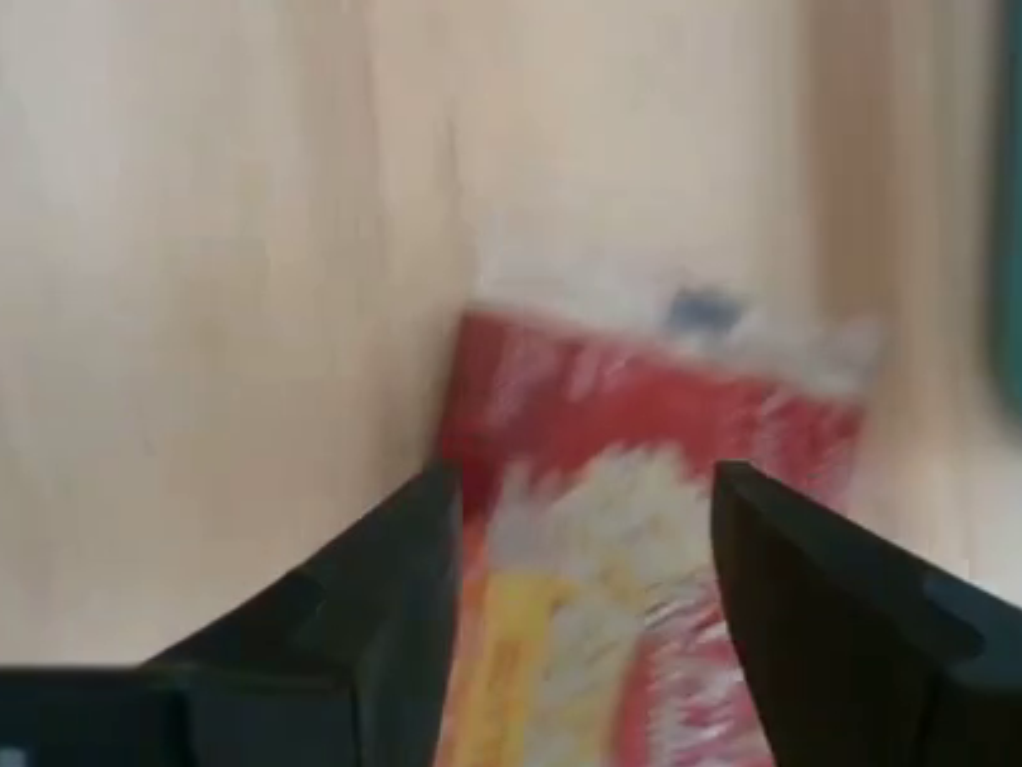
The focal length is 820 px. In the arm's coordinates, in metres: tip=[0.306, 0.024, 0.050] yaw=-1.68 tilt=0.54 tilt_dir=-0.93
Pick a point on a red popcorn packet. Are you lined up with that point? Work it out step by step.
Red popcorn packet: at (600, 710)
Spot straight below the gripper: (456, 444)
Gap right in the picture ≈ 0.032 m
Gap up in the picture ≈ -0.058 m
Picture right, in the arm's axes = (cos(yaw), sin(yaw)) = (cos(-1.68), sin(-1.68)) = (-0.109, -0.994)
Picture up, in the arm's axes = (-sin(yaw), cos(yaw)) = (0.994, -0.109)
Move = gap right * picture right + gap up * picture up = 0.032 * (-0.109, -0.994) + (-0.058) * (0.994, -0.109) = (-0.061, -0.025) m
Target = tip + move = (0.306, 0.024) + (-0.061, -0.025) = (0.245, -0.001) m
Length of the move = sqrt((-0.061)^2 + (-0.025)^2) = 0.066 m
Lined up (within 0.02 m)? 0.066 >= 0.02, so no
